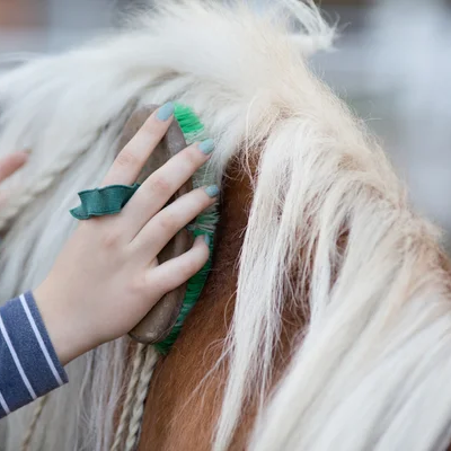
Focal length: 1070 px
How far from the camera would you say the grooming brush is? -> About 82.1 centimetres.
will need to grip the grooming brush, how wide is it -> About 6.9 centimetres.
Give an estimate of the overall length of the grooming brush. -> About 19.0 centimetres.
